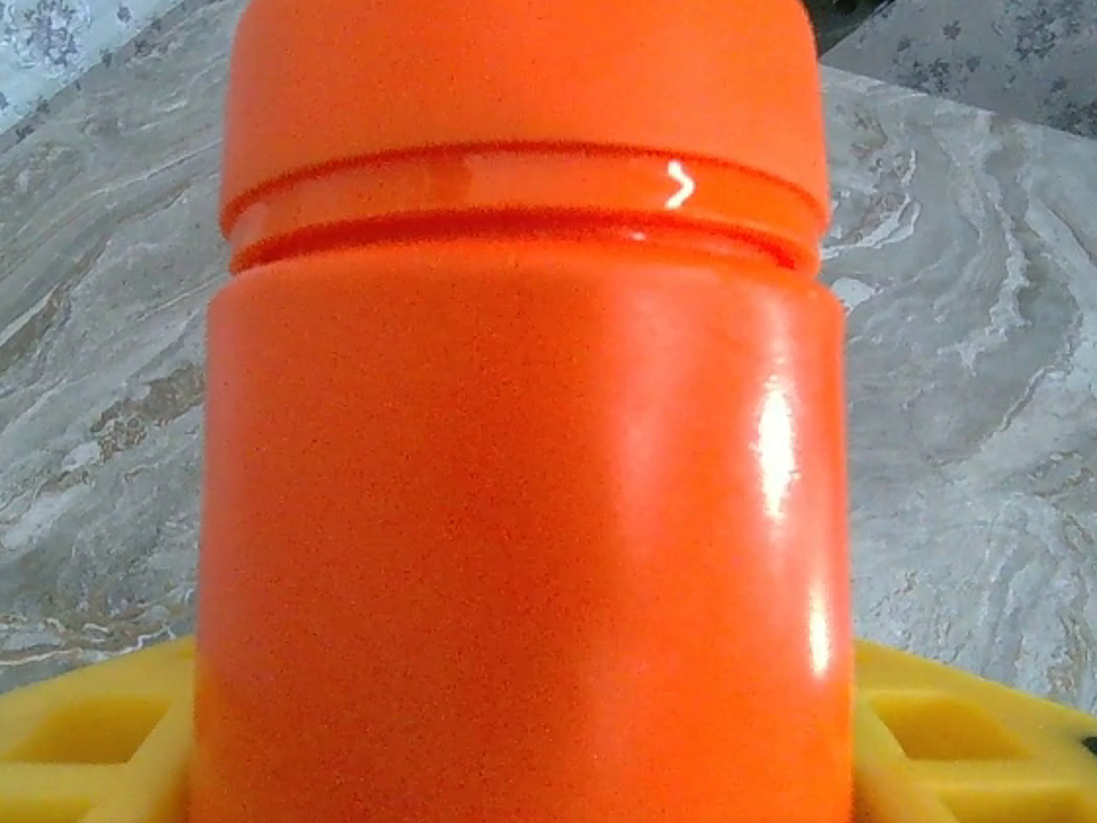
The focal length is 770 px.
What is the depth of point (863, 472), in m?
0.364
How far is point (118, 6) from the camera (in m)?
0.538
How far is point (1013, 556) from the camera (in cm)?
34.1
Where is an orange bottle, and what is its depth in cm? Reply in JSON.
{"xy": [525, 556], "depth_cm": 4.6}
